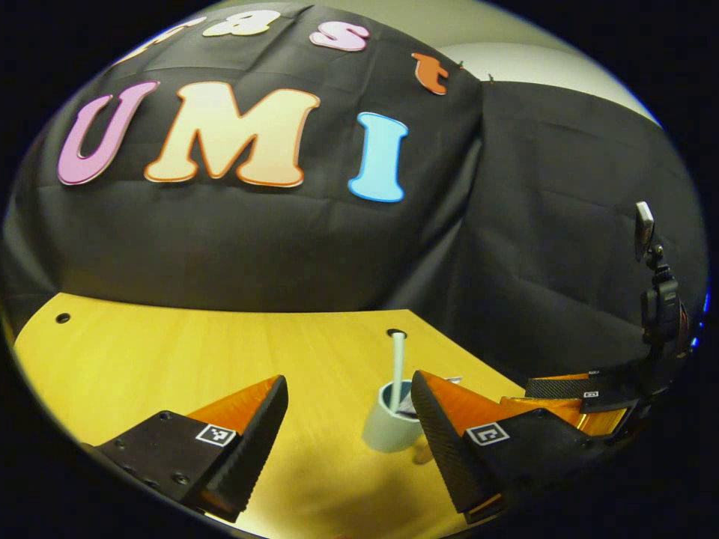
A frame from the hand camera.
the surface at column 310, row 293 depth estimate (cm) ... 58.3
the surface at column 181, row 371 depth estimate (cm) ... 26.8
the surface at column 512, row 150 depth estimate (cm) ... 53.6
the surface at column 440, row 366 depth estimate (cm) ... 43.9
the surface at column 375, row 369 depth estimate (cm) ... 40.4
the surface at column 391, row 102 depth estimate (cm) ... 52.3
